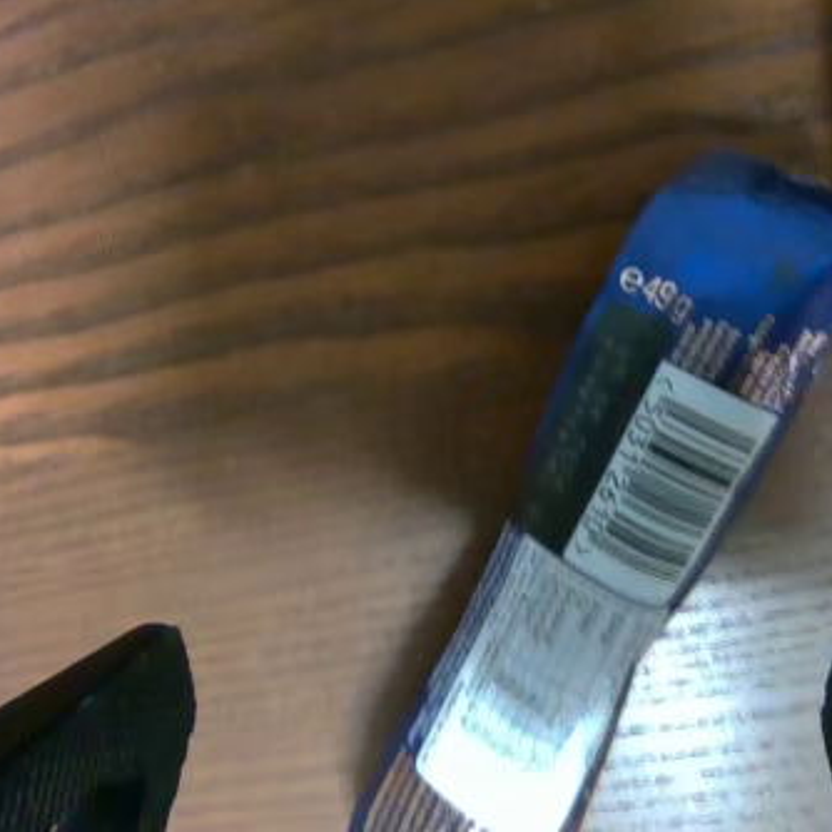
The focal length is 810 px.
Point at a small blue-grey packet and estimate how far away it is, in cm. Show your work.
Position in the image: (753, 260)
Edge pixels: (529, 466), (704, 567)
Span in the image = √((704 - 529)² + (567 - 466)²) = 202 px
True span ≈ 2.8 cm
Distance from the camera = focal length · true span / span in the image = 810 · 2.8 / 202 = 11.2 cm
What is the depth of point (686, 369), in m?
0.106
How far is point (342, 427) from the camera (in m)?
0.142
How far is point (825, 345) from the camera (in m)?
0.105
